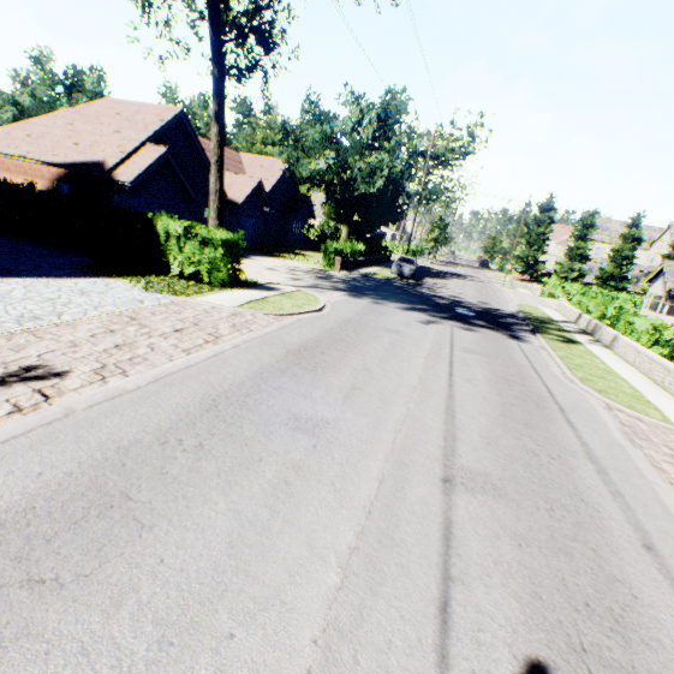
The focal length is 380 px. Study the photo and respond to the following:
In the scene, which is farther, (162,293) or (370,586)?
(162,293)

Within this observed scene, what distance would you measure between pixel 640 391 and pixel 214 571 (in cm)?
1355

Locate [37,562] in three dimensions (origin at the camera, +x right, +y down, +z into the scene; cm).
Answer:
(-263, 199, 336)

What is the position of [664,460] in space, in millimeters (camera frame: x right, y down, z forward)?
(6592, 2494, 7483)

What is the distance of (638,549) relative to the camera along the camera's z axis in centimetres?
484

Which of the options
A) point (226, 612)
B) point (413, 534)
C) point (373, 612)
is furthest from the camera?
point (413, 534)

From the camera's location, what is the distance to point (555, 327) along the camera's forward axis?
20933mm

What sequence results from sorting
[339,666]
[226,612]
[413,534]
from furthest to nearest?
[413,534] > [226,612] > [339,666]

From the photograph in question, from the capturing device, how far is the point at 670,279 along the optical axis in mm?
31040

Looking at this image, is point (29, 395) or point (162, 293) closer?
point (29, 395)

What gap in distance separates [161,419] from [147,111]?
24.2 metres

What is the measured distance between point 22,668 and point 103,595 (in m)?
0.62

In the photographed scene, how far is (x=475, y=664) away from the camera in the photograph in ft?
10.2

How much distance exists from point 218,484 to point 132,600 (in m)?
1.58

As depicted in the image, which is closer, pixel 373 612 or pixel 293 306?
pixel 373 612

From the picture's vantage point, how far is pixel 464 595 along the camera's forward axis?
3751 mm

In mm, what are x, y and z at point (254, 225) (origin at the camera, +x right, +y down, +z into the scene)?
(-6817, -9162, 32351)

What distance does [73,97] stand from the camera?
7528cm

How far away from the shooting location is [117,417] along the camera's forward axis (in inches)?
224

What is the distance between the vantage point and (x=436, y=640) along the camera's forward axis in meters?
3.26

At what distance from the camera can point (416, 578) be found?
3.85 meters

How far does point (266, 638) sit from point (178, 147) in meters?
27.0

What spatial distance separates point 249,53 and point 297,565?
19.6 meters
